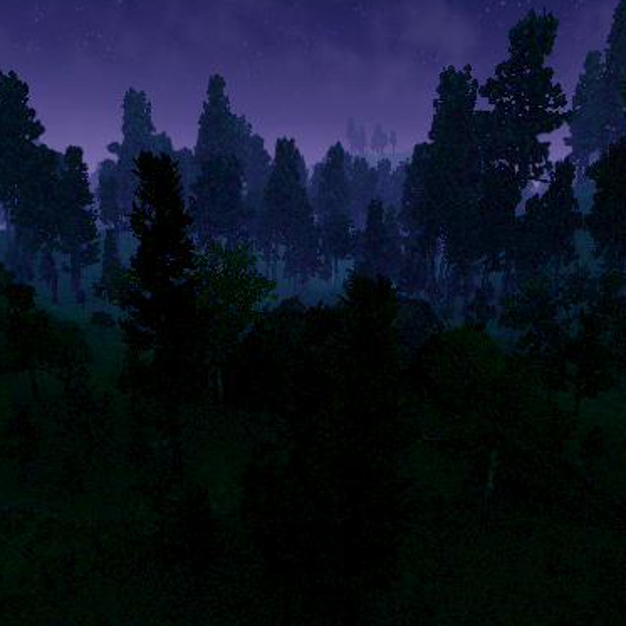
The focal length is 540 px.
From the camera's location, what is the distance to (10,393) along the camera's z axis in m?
51.0

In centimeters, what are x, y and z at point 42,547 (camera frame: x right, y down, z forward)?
(-1578, 1384, 2909)

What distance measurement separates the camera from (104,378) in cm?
6302

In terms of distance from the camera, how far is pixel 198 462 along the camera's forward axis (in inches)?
1759

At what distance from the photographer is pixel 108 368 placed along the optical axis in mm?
67002

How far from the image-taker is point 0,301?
239ft

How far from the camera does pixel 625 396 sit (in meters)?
67.6

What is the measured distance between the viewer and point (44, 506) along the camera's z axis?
35.2m

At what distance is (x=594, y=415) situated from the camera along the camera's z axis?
59.4 metres

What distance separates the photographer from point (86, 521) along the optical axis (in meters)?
33.9

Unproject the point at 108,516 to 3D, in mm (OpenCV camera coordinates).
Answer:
(-14483, 14548, 35761)
